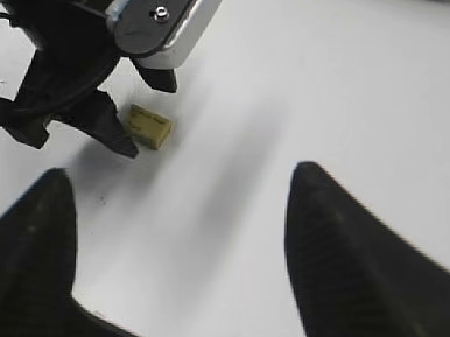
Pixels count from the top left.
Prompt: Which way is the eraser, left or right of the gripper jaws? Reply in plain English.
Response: Left, no doubt.

